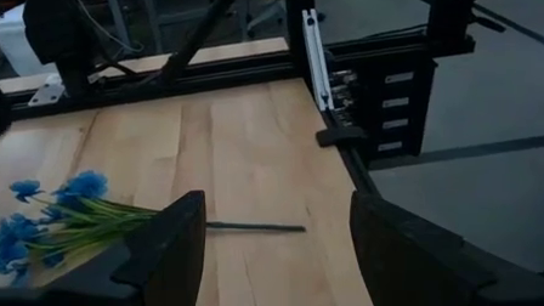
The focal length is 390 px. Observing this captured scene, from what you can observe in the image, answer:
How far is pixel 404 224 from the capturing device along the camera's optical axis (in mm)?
86

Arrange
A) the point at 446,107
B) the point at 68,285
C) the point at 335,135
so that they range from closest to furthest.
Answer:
the point at 68,285 → the point at 335,135 → the point at 446,107

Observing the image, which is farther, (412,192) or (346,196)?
(412,192)

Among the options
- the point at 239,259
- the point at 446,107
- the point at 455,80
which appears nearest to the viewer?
the point at 239,259

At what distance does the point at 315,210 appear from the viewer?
40.4 cm

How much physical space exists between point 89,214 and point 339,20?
3.074 m

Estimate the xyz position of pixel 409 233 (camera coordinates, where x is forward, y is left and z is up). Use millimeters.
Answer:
(81, -27, -16)

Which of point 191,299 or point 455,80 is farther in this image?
point 455,80

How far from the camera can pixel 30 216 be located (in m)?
0.426

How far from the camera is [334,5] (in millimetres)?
3435

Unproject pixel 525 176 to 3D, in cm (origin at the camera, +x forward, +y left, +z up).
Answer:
(163.7, -101.3, -9.4)

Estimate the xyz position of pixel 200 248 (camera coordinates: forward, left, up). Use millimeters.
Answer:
(97, 18, -24)

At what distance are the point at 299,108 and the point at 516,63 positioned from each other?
2362mm

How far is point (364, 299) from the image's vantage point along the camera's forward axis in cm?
32.2

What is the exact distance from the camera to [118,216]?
0.383m

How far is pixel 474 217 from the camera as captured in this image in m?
1.480

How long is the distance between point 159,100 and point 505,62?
244.3cm

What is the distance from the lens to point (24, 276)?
35.9 cm

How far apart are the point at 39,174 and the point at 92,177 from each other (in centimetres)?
13.0

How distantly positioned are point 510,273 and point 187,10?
10.166 feet

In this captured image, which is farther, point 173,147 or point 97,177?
point 173,147

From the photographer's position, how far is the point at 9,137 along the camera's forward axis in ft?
1.856

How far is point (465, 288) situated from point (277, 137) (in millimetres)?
450
